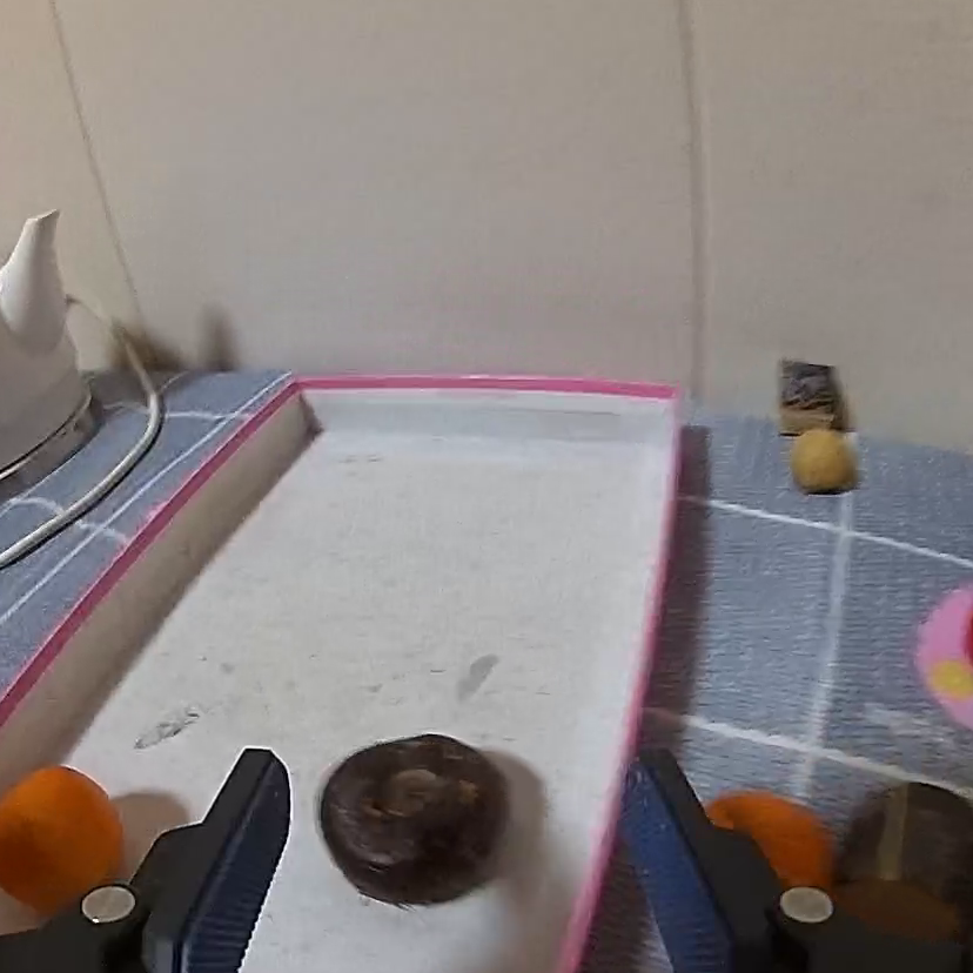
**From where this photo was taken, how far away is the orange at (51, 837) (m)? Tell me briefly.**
Roughly 0.157 m from the viewpoint.

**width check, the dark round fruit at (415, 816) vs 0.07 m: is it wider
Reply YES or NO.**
NO

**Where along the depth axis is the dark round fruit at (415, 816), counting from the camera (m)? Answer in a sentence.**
It's about 0.161 m away.

